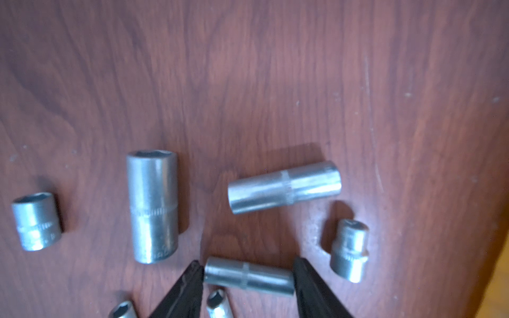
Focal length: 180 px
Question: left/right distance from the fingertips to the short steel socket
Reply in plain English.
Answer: Just about 0.046 m right.

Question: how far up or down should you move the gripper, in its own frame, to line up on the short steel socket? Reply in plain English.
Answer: Move 0.017 m up.

